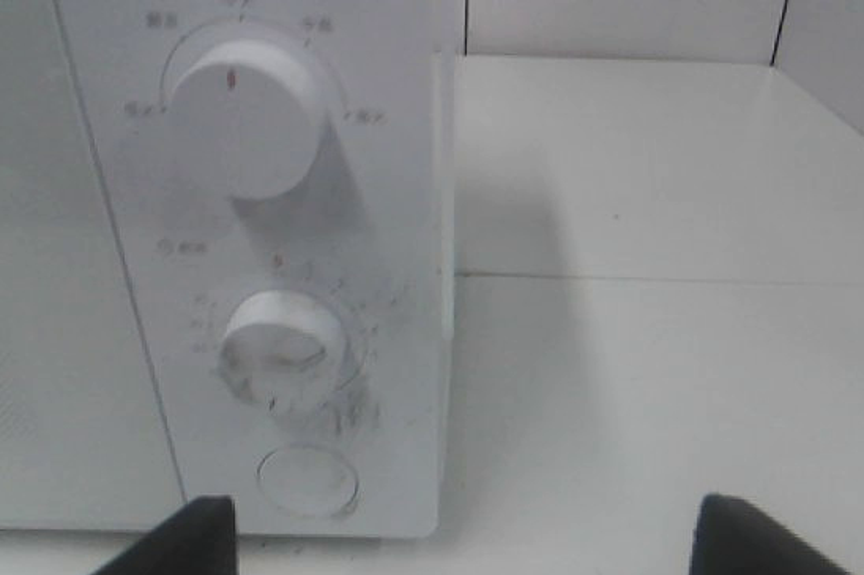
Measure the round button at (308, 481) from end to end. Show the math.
Actual size ~ 3.5 cm
Edge pixels: (259, 481), (357, 481)
Size in the image = 357 - 259 = 98 px
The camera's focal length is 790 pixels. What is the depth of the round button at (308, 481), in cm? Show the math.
Depth = focal length * actual size / size in the image = 790 * 3.5 / 98 = 28.2 cm
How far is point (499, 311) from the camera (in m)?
0.481
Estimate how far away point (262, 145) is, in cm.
19.9
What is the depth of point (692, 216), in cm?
61.1
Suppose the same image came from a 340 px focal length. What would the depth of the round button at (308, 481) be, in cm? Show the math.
Depth = focal length * actual size / size in the image = 340 * 3.5 / 98 = 12.1 cm
